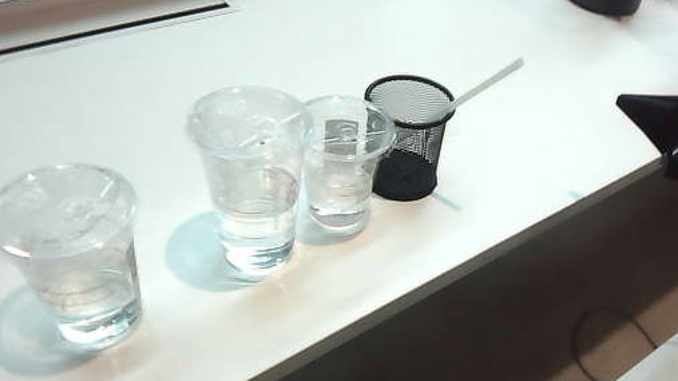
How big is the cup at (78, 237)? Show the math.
Actual size ~ 13.6 cm
Edges: (29, 173), (139, 316)
Size in pixels = sqrt((139 - 29)**2 + (316 - 173)**2) = 180 px
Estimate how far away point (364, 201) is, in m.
0.57
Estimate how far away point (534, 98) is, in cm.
81.5
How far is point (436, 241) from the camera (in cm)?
60.7
